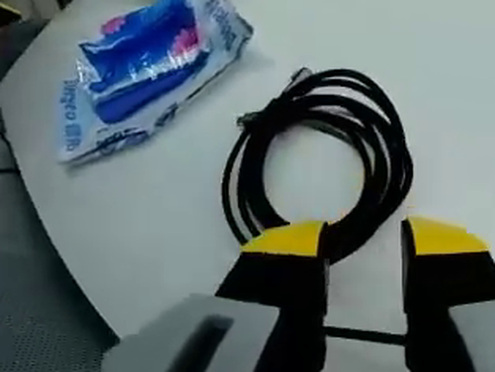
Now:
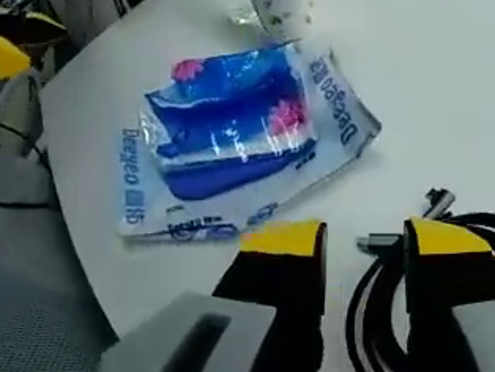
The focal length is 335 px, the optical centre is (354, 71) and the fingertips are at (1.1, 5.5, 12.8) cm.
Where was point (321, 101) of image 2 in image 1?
[213, 25]
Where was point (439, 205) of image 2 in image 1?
[296, 79]
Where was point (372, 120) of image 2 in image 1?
[247, 26]
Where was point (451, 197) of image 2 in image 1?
[306, 71]
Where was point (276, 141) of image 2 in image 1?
[177, 59]
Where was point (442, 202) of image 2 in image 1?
[299, 76]
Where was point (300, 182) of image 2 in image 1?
[194, 84]
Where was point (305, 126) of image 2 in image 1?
[199, 44]
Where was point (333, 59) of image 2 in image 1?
out of view
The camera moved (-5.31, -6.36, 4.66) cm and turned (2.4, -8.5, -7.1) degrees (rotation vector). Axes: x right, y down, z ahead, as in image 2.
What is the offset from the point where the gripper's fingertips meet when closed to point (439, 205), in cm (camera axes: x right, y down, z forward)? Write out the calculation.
In image 1: (296, 79)
Lens distortion: too large to triangulate
Depth ≈ 17.6 cm
Right of the camera ≈ 4.8 cm
Down from the camera ≈ 7.6 cm
From the fingertips = (right, down, depth) − fingertips = (4.8, 7.6, 17.6) − (1.1, 5.5, 12.8) = (3.7, 2.1, 4.8) cm
Between the fingers? no
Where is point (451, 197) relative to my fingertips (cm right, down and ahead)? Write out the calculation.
In image 1: (306, 71)
Lens distortion: too large to triangulate
Depth ≈ 17.8 cm
Right of the camera ≈ 5.6 cm
Down from the camera ≈ 7.3 cm
From the fingertips = (right, down, depth) − fingertips = (5.6, 7.3, 17.8) − (1.1, 5.5, 12.8) = (4.5, 1.8, 5.0) cm
Between the fingers? no
